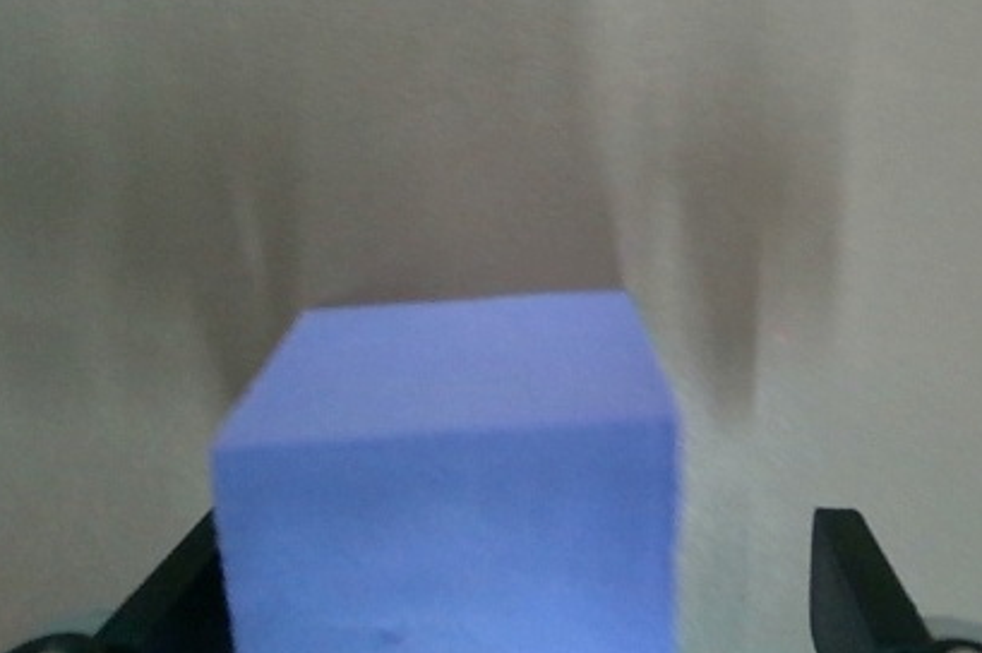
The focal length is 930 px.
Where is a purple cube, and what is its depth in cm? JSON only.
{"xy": [450, 548], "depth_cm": 11.4}
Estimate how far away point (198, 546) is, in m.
0.133
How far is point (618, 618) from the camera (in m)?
0.118
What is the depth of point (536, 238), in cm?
17.3
